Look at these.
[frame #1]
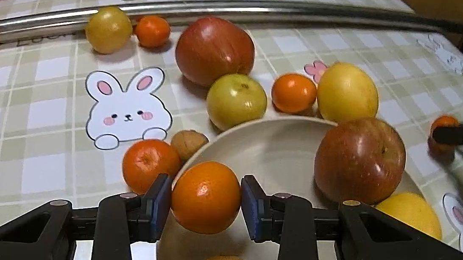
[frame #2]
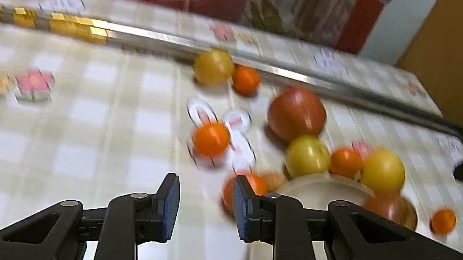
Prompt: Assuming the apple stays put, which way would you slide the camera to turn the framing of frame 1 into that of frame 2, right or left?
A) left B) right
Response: A) left

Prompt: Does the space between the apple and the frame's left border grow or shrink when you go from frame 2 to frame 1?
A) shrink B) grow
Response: A) shrink

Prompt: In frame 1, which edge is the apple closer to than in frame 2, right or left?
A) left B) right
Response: A) left

